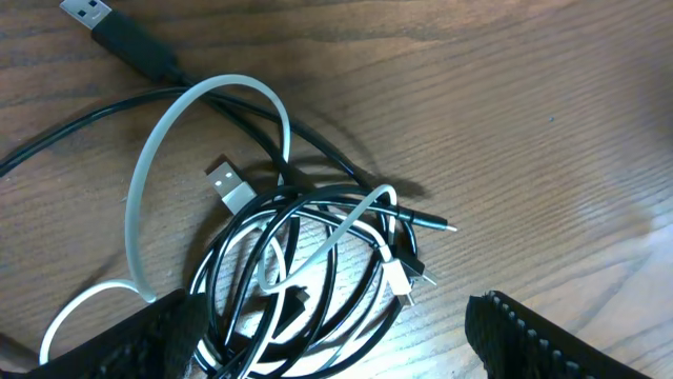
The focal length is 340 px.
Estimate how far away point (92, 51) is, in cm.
13.9
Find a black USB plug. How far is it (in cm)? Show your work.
Pixel: (118, 33)
Edges: (111, 50), (132, 21)
Apparent size = √((132 − 111)² + (50 − 21)²) = 36 px
True size ≈ 1.4 cm
Depth = focal length × true size ÷ apparent size = 340 × 1.4 ÷ 36 = 13.2 cm
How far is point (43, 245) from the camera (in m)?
0.145
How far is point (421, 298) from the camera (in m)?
0.199
